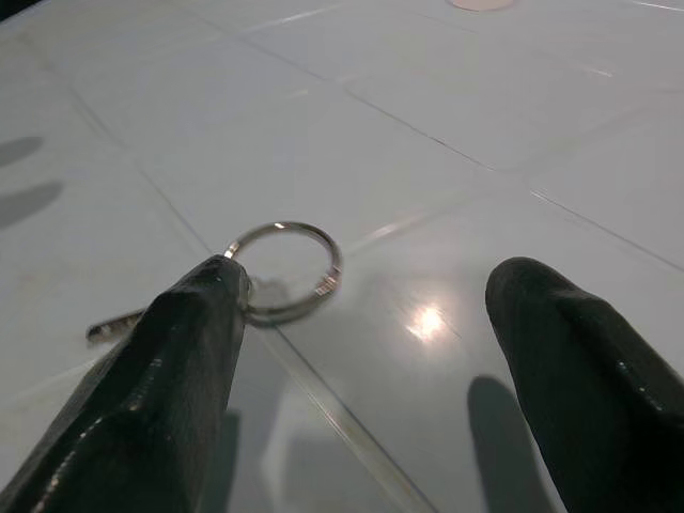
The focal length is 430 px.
Check if point (658, 294) is closer to camera than point (430, 58). Write 1 for yes and 0 for no.
Answer: 1
What depth would a depth sensor at the camera report for point (130, 146) (cm)? Round it. Number only.
Answer: 20
Estimate how far from the lens point (355, 109) is. Answer in cm. Round it. Number only.
Answer: 21
How far into the scene is point (641, 367), counting from the camera (cm)? Round it. Number only.
Answer: 6
In terms of distance to the camera, which is greater: point (46, 278) or point (583, 81)?
Answer: point (583, 81)
